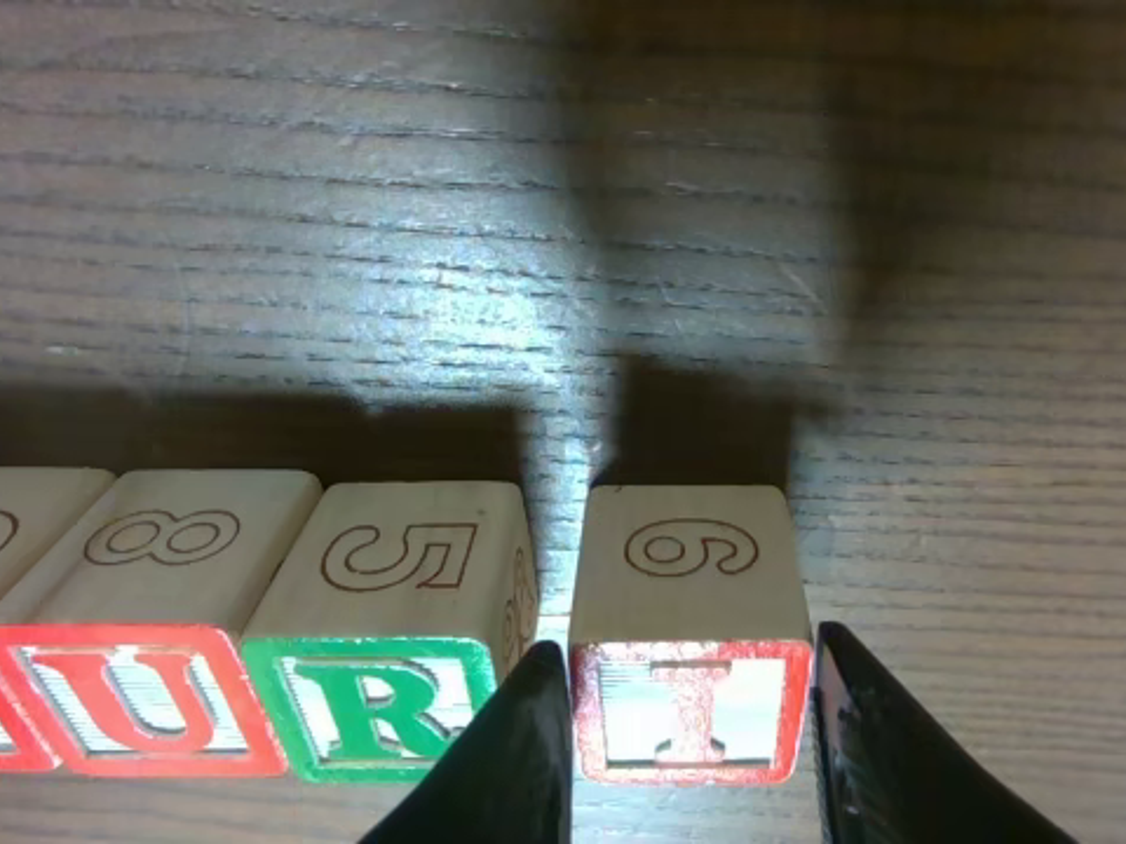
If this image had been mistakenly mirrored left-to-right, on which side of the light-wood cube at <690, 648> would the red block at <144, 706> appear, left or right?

right

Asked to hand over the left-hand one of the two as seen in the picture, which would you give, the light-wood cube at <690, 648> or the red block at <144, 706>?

the red block

